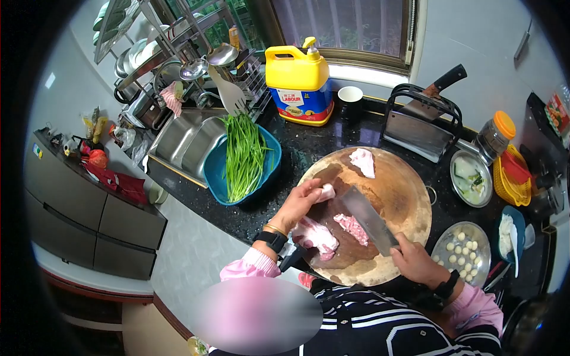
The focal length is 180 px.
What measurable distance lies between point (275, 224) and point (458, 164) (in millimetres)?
556

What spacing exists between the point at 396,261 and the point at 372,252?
10.2 cm

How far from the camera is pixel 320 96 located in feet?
1.67

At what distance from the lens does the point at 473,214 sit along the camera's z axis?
14.83 inches

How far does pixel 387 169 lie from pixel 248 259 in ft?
1.37

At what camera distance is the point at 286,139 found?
0.65 meters

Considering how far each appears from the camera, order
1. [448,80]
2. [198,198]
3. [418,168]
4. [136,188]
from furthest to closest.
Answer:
[136,188]
[198,198]
[418,168]
[448,80]

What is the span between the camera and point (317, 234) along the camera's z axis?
16.25 inches

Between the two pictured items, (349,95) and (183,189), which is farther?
(183,189)

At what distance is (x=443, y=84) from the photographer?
0.28 meters

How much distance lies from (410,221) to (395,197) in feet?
0.26

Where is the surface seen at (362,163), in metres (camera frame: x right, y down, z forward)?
(0.165, -0.036, 0.492)

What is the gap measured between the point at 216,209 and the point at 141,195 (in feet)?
5.21

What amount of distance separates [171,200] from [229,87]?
1.85 m

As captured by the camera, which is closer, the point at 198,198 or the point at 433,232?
the point at 433,232

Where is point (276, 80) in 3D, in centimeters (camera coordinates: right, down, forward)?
(-8.3, -29.2, 50.2)

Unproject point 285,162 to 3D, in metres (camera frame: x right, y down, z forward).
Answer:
(-0.060, -0.046, 0.621)

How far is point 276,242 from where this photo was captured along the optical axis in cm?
32.2

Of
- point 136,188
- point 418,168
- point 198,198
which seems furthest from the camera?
point 136,188

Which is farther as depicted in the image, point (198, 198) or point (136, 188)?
point (136, 188)

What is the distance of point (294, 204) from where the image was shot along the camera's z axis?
361mm

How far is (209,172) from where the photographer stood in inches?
22.72

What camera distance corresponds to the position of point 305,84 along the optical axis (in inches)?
18.49
